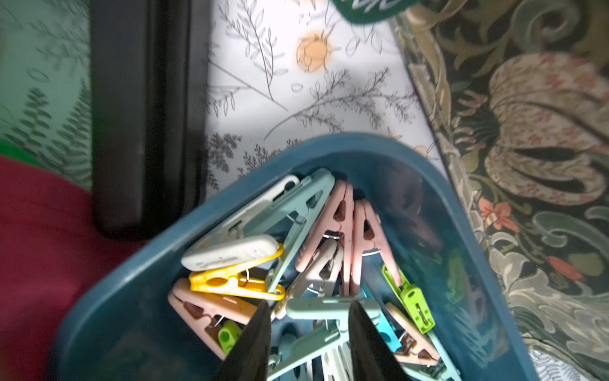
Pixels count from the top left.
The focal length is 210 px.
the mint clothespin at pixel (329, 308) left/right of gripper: Right
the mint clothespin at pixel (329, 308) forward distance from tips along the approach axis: 0.017 m
